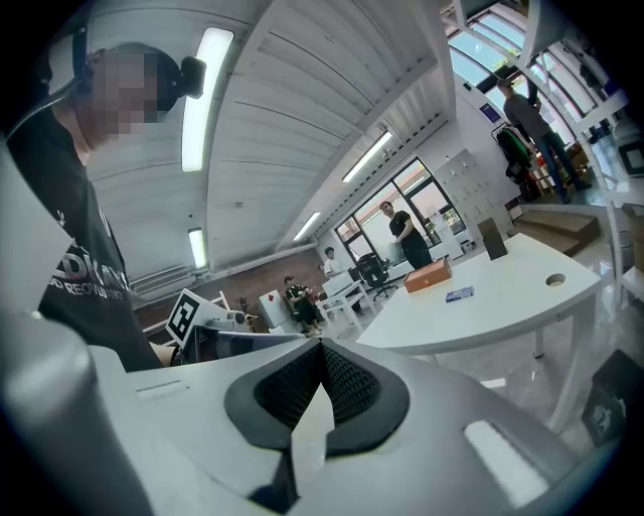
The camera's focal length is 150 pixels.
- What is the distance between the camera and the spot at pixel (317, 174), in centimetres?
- 268.9 cm
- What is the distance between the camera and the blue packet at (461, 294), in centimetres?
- 42.3 cm
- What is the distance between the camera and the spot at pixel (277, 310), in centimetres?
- 357.2 cm
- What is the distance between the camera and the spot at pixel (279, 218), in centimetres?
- 339.4 cm
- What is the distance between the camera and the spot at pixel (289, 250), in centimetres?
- 477.4 cm
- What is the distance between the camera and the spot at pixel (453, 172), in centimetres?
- 223.4 cm
